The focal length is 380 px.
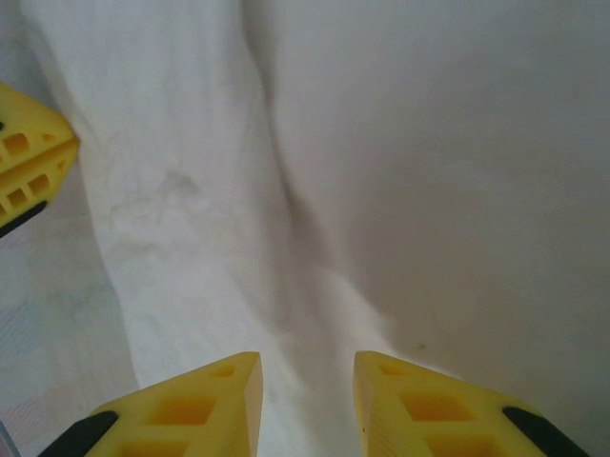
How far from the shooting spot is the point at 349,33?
10.0 centimetres

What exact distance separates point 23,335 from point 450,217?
0.42 meters

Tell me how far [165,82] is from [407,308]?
0.13 m

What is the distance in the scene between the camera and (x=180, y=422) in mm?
72

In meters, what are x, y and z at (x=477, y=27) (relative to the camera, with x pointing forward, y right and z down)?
(0.082, 0.039, -0.045)

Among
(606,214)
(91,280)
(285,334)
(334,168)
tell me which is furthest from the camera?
(91,280)

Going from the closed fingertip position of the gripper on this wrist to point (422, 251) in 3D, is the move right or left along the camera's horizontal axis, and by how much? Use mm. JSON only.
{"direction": "right", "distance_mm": 31}

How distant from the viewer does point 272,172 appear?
12.6 cm

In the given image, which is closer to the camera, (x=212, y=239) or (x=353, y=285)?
(x=353, y=285)

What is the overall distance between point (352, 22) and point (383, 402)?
0.303 ft

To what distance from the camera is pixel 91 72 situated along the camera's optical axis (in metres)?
0.19

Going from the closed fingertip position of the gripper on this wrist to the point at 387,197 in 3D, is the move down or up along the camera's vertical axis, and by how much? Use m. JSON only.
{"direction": "up", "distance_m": 0.044}

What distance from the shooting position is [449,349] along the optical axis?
9.9 cm

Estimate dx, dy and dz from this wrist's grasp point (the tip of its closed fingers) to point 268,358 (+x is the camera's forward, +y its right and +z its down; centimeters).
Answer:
(5.2, -1.4, 1.5)

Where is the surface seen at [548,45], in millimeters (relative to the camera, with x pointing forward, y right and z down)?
(75, 50, -37)

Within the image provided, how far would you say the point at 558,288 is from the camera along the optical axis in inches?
3.20

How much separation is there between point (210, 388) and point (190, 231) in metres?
0.10

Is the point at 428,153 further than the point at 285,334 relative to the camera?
No

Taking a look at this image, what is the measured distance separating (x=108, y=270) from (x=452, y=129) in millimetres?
204

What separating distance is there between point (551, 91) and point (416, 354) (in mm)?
72

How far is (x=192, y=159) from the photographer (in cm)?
15.2

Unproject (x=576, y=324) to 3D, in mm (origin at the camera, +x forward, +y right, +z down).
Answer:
(80, 60, 21)

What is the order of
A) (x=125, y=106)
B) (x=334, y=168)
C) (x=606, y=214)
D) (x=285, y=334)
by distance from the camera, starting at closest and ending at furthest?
(x=606, y=214) < (x=334, y=168) < (x=285, y=334) < (x=125, y=106)

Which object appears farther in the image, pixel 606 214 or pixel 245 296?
pixel 245 296

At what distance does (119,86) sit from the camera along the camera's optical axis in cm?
17.5

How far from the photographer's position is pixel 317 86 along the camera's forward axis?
0.359ft

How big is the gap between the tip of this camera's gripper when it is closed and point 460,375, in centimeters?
4.1
